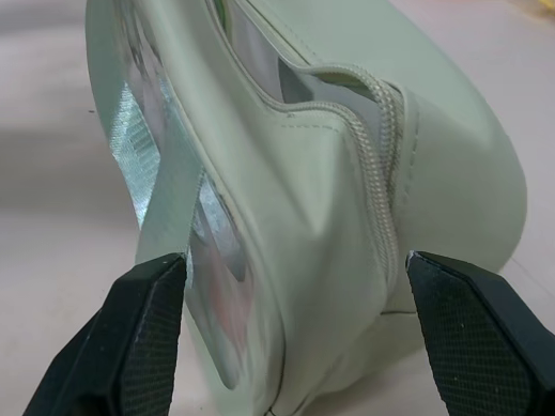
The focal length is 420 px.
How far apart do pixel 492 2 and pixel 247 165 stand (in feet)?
1.689

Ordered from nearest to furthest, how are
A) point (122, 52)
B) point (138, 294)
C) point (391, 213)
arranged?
point (138, 294) < point (391, 213) < point (122, 52)

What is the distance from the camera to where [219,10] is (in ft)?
0.423

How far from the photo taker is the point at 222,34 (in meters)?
0.122

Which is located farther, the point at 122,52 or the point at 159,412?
the point at 122,52

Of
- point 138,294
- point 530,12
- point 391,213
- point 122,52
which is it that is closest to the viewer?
point 138,294

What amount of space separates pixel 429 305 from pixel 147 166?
148 mm

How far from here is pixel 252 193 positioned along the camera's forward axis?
0.096 m

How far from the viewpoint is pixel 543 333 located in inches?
2.66

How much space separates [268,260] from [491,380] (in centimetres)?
4.6

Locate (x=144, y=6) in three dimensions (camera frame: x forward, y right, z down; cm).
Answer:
(12.4, -3.9, -6.0)

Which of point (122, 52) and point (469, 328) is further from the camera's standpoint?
point (122, 52)

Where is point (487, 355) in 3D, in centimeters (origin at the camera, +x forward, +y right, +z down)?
(7.1, 3.5, 2.4)

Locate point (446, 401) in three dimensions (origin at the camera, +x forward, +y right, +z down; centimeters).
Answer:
(8.4, 3.4, 3.9)

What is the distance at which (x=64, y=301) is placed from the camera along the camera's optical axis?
0.208 metres

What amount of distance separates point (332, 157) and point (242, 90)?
0.117 feet

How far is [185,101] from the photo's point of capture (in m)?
0.116

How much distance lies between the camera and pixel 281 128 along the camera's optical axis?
0.097m

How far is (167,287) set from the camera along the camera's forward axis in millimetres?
84

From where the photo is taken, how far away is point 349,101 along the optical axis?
3.68 inches

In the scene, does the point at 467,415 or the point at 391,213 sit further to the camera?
the point at 391,213

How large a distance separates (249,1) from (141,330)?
0.099m

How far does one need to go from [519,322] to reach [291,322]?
0.143 ft
